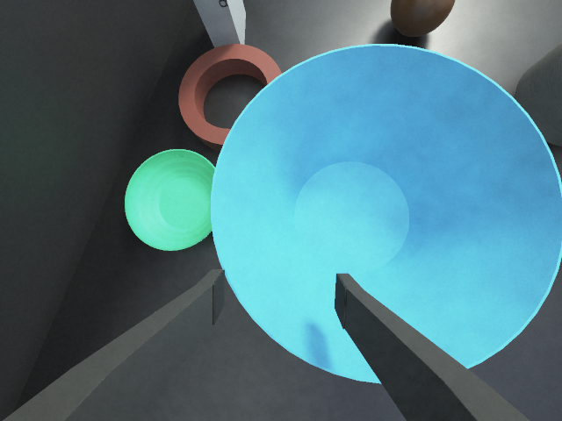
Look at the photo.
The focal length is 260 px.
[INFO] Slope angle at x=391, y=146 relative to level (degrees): 59
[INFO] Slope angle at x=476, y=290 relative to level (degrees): 62
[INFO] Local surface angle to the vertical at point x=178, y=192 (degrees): 90
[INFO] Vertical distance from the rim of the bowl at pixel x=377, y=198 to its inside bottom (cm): 9
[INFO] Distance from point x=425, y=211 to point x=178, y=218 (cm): 24
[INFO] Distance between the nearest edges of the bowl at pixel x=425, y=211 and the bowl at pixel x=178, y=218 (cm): 4
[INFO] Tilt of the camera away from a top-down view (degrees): 9
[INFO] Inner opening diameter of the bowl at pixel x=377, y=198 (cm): 21
